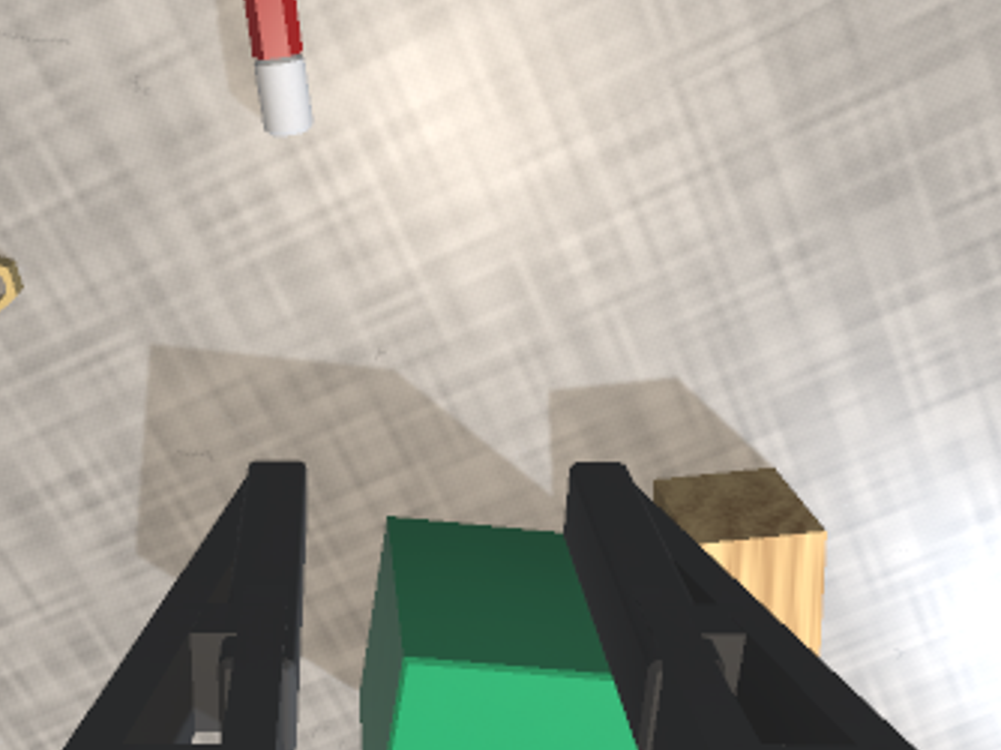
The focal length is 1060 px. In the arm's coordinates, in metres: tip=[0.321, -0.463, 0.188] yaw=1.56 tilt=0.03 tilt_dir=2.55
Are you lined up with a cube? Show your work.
Cube: at (490, 709)
Where the gripper would land: (378, 212)
Offset right in the picture ≈ 0.018 m
Offset up in the picture ≈ -0.075 m
Picture right, in the arm's axes = (cos(yaw), sin(yaw)) = (cos(1.56), sin(1.56)) = (0.011, 1.000)
Picture up, in the arm's axes = (-sin(yaw), cos(yaw)) = (-1.000, 0.011)
Move = offset right × picture right + offset up × picture up = 0.018 × (0.011, 1.000) + (-0.075) × (-1.000, 0.011) = (0.075, 0.017) m
Goal = tip + move = (0.321, -0.463) + (0.075, 0.017) = (0.396, -0.446) m
Distance to move = √(0.075² + 0.017²) = 0.077 m
Lined up (within 0.02 m)? 0.077 ≥ 0.02, so no
